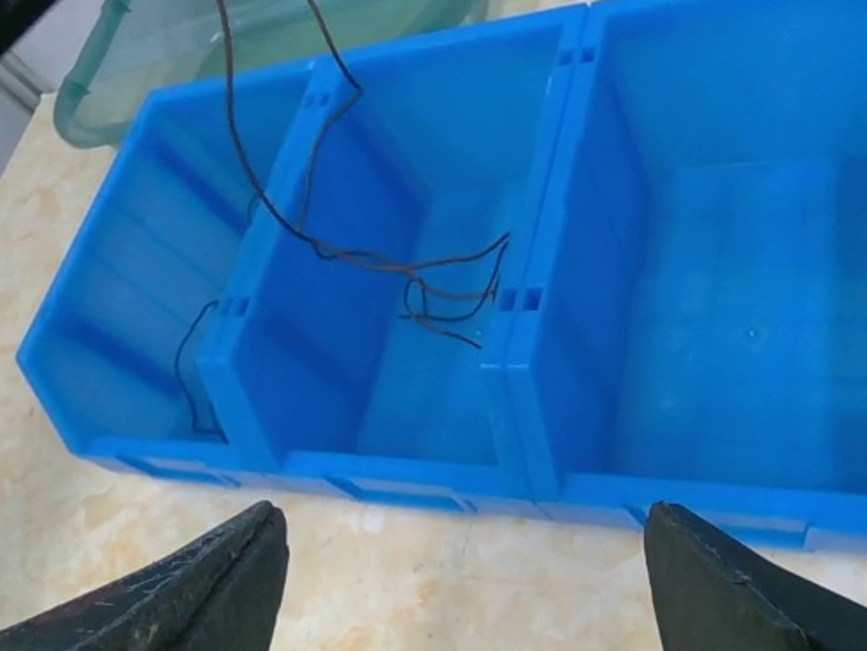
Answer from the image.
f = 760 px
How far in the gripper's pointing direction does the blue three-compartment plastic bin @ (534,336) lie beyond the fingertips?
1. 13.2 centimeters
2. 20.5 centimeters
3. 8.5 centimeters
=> 1
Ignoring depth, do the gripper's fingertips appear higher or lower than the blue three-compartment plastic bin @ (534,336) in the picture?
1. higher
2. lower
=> 2
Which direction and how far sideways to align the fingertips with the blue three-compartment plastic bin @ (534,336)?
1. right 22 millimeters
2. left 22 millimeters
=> 1
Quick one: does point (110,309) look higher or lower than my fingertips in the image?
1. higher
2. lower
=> 1
